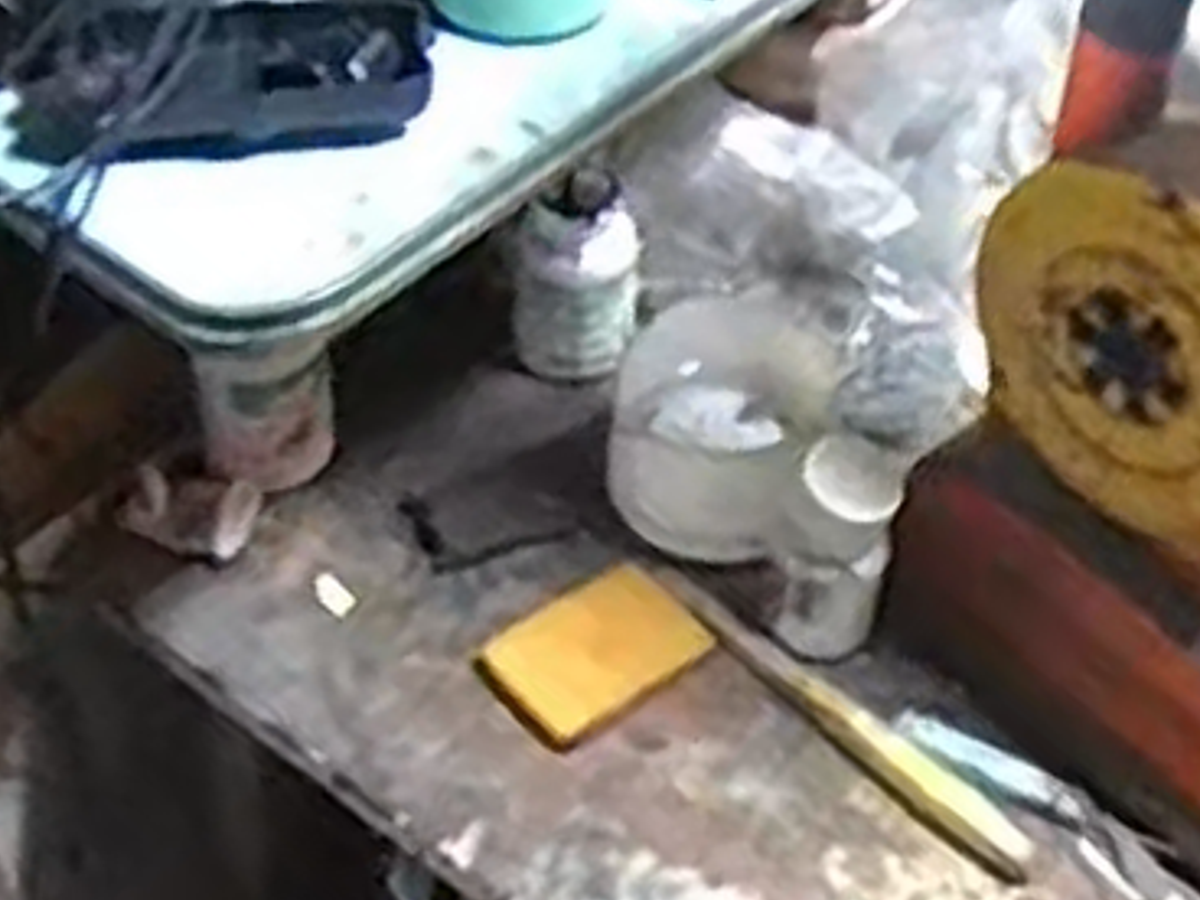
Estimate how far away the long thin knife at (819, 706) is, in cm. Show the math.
Edge pixels: (649, 571), (1030, 869)
Real span parallel to the image plane ≈ 17.6 cm
Apparent span = √((1030 − 649)² + (869 − 571)²) = 484 px
Focal length ≈ 1880 px
Distance from the camera = focal length × real span ÷ apparent span = 1880 × 17.6 ÷ 484 = 68.4 cm
